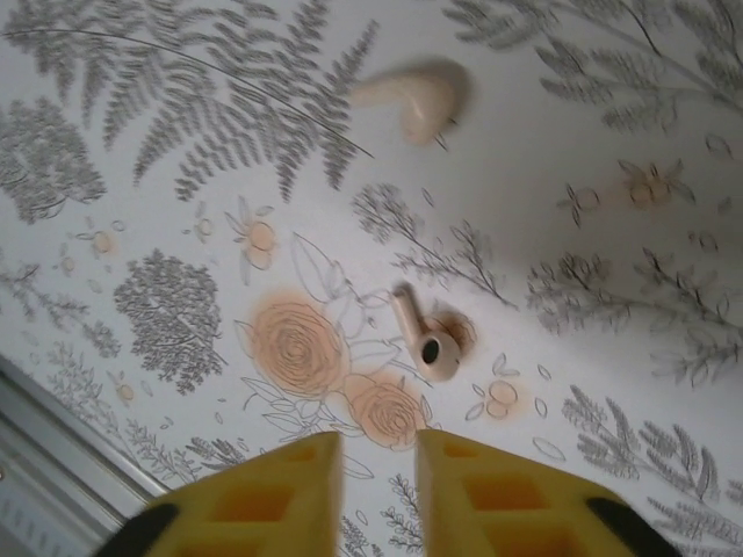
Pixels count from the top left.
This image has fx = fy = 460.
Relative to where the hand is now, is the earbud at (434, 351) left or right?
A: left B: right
B
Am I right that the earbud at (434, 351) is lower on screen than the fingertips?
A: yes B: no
B
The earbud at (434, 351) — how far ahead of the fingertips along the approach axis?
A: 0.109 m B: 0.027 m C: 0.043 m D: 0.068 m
C
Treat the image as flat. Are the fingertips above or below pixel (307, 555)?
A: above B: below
A
